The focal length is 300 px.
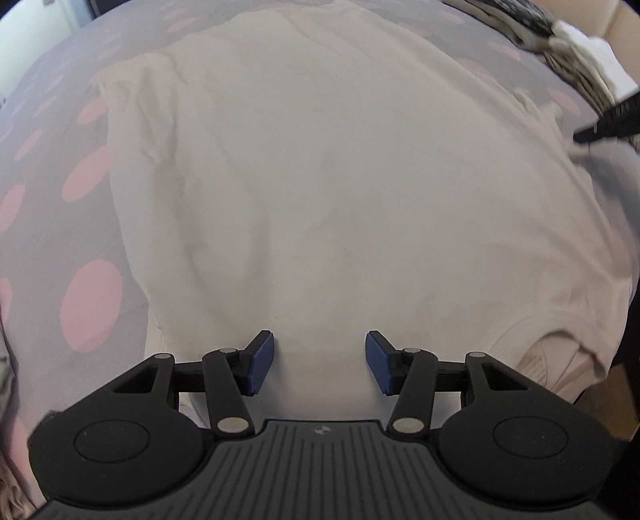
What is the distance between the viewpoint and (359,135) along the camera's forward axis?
224 mm

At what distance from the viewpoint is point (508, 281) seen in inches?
7.06

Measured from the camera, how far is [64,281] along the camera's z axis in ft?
0.594

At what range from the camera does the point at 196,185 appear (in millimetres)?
204

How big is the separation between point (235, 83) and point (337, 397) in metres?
0.297

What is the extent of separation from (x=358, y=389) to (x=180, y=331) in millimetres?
109

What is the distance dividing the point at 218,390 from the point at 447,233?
17.4 centimetres

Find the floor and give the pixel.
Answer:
[613, 409]

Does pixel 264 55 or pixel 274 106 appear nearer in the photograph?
pixel 274 106

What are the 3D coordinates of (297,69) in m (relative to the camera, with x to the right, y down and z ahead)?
(-0.026, -0.209, 0.264)

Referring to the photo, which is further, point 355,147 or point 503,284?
point 355,147

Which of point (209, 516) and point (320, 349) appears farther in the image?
point (320, 349)

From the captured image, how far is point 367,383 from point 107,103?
43.0cm

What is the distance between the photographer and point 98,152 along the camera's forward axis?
23.3cm

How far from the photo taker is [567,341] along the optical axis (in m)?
0.159

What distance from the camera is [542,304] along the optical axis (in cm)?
17.0

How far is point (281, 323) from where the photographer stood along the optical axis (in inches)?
6.65

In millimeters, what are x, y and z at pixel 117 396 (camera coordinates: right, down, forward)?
(-54, 34, 61)

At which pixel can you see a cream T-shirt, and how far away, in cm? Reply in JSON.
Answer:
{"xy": [340, 192], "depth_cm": 20.3}
